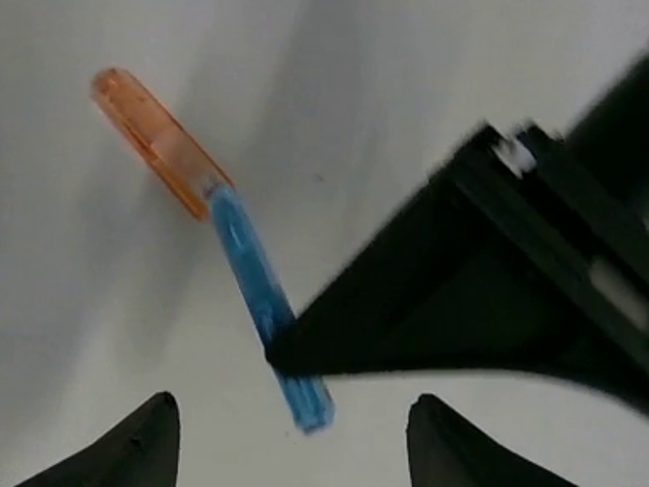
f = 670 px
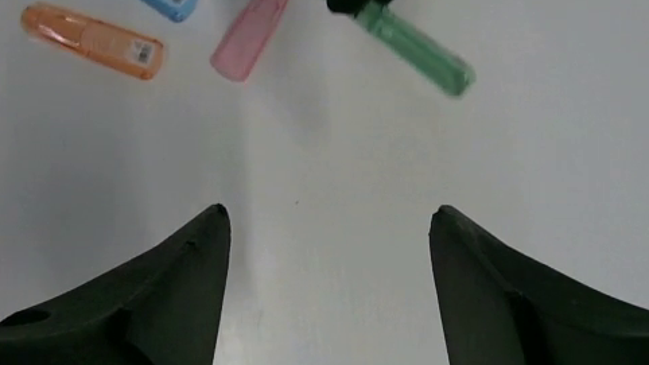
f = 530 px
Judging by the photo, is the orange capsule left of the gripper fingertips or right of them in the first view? Left.
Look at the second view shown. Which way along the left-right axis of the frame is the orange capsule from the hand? Left.
